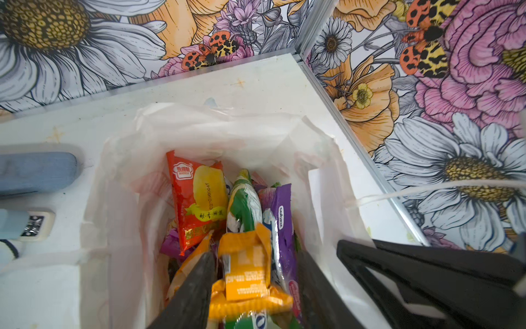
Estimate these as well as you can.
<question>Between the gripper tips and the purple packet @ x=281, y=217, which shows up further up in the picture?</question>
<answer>the purple packet @ x=281, y=217</answer>
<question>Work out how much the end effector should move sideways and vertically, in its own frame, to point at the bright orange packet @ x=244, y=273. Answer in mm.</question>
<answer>left 7 millimeters, then down 39 millimeters</answer>
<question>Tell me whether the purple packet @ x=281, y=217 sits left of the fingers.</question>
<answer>no</answer>
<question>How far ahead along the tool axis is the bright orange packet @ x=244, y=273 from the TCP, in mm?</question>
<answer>22 millimeters</answer>
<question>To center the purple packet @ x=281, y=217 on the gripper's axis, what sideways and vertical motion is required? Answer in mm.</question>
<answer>right 28 millimeters, then down 52 millimeters</answer>
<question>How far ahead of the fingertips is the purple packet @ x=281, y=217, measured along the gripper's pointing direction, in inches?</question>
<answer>3.4 inches</answer>
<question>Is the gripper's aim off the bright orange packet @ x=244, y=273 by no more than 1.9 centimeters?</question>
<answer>no</answer>
